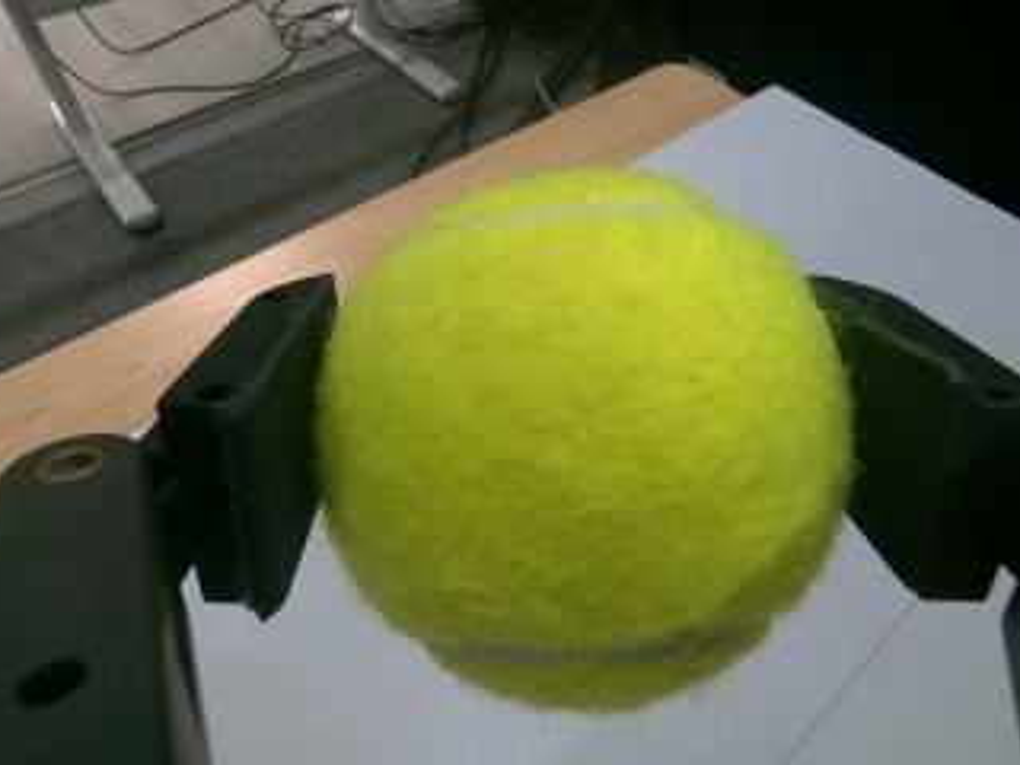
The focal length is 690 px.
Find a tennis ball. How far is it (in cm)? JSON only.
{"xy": [584, 409], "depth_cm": 7.4}
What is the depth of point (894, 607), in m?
0.304
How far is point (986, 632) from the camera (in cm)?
29.9
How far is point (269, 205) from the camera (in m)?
1.494
